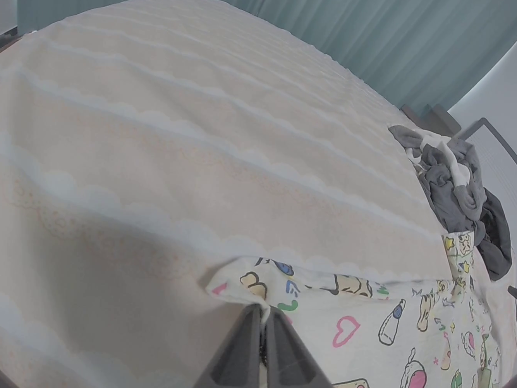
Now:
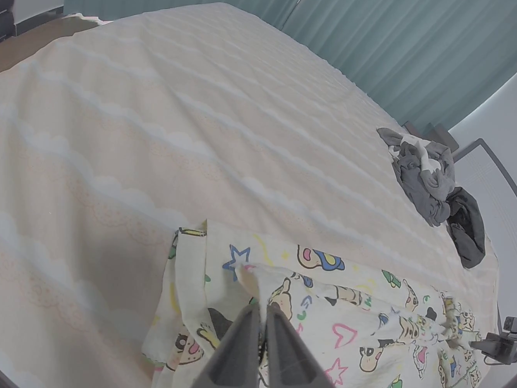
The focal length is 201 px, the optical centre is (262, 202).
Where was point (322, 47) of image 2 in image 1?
[306, 29]
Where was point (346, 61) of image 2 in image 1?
[332, 43]
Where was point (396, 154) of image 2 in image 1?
[418, 161]
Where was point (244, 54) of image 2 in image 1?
[204, 48]
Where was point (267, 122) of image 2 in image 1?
[248, 189]
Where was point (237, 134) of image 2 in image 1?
[179, 266]
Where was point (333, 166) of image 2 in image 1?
[369, 239]
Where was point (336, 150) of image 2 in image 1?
[365, 196]
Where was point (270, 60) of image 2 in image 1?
[244, 52]
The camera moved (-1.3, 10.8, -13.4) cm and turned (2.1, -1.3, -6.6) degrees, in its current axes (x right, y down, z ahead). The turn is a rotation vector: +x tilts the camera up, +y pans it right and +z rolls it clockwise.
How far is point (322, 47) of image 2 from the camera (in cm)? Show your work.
Same point in image 1: (306, 29)
Lens distortion: too large to triangulate
Depth by eye: about 104.4 cm
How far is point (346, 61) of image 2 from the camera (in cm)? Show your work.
Same point in image 1: (332, 43)
Lens distortion: too large to triangulate
Depth by eye: about 109.4 cm
